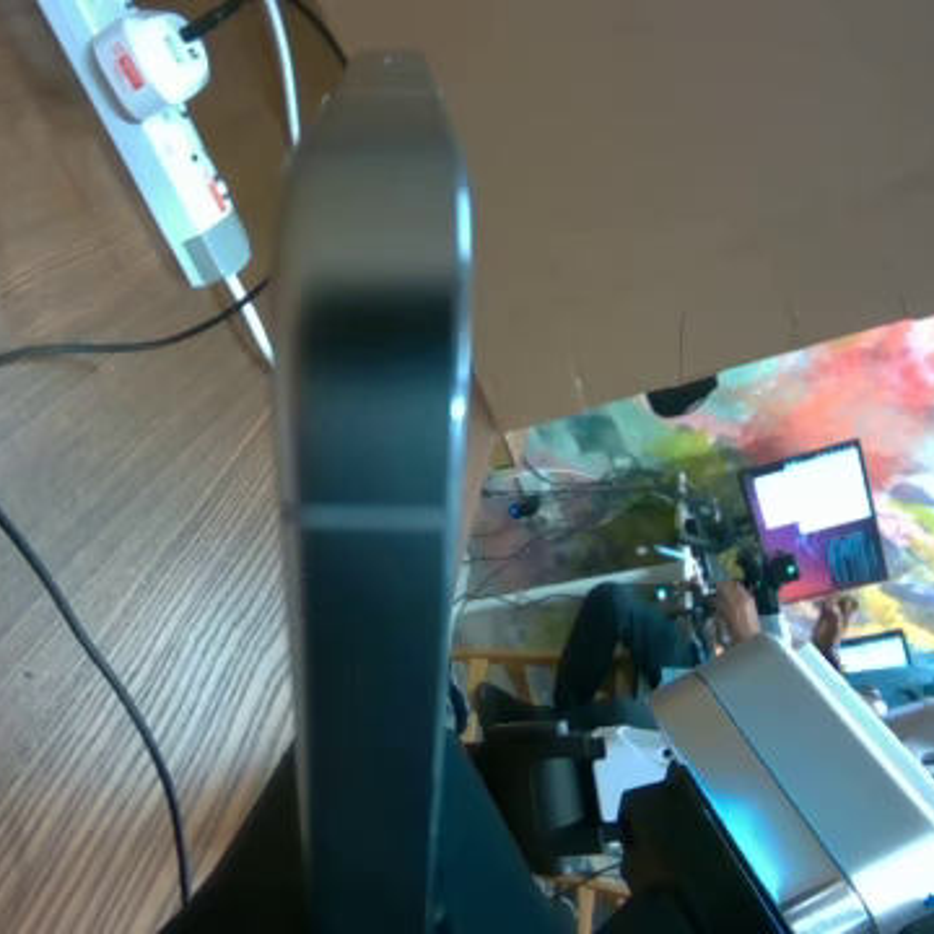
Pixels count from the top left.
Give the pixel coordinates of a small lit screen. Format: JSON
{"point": [815, 514]}
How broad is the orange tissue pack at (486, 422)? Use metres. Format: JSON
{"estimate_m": null}
